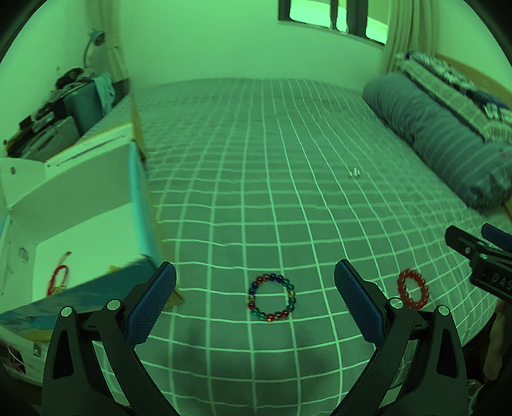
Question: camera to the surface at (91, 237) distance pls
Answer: 0.266m

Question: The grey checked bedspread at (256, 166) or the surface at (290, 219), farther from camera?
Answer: the grey checked bedspread at (256, 166)

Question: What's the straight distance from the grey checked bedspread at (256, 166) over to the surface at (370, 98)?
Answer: 0.906m

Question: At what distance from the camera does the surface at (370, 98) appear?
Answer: 0.813m

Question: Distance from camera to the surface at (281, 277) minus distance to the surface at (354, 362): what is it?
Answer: 0.092m

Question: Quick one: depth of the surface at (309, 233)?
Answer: 0.295m

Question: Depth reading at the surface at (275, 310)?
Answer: 0.218m

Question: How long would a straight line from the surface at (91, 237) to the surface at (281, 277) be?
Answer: 0.337m

